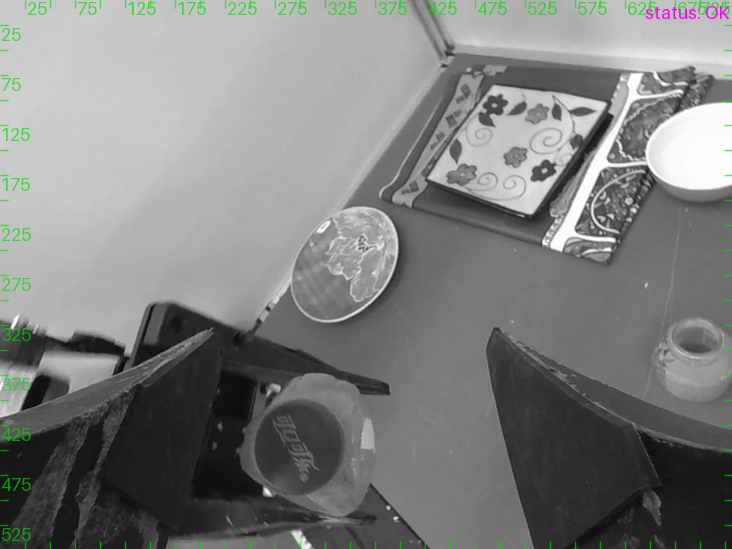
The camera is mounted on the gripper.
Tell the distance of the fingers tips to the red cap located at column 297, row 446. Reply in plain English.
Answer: The straight-line distance between the gripper tips and the red cap located at column 297, row 446 is 3.8 centimetres.
